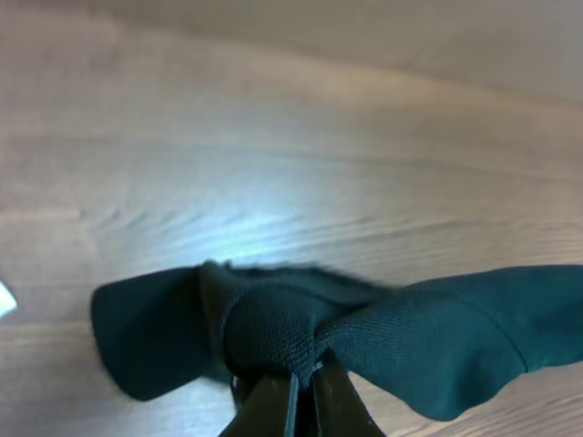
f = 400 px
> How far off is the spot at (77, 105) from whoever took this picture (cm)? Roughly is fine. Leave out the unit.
47
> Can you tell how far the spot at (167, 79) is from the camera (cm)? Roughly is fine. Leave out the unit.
51
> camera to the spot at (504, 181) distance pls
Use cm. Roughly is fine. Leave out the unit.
67
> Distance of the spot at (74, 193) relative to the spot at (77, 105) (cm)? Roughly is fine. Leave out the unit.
11
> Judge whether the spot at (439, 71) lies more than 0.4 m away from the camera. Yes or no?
yes
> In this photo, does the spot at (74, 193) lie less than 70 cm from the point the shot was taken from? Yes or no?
yes
